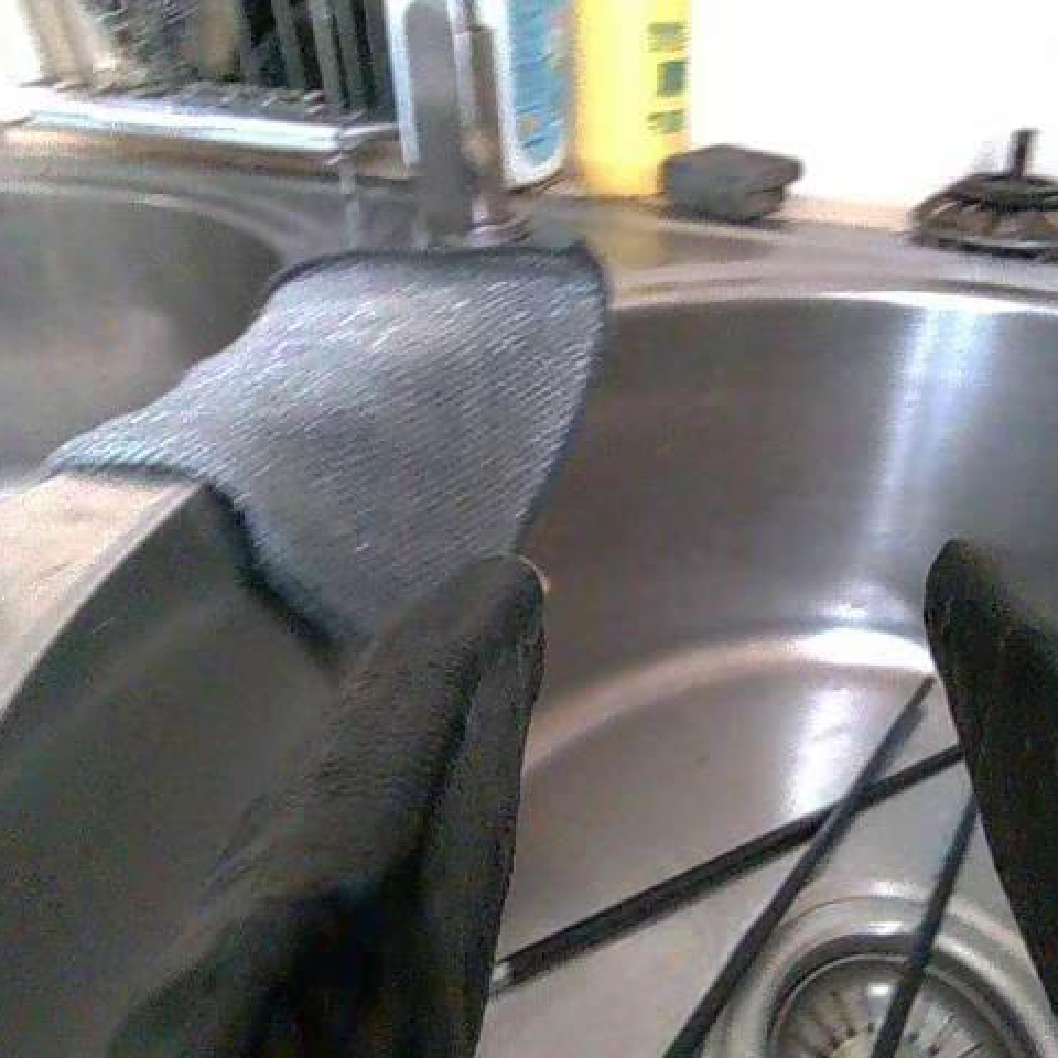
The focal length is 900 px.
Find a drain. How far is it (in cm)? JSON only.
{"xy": [829, 1015], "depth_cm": 30.3}
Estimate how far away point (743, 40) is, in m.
0.38
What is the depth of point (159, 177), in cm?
40.9
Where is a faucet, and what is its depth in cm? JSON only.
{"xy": [439, 42], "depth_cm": 30.3}
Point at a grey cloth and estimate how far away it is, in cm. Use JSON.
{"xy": [384, 424], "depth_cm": 24.3}
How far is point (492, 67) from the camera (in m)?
0.32
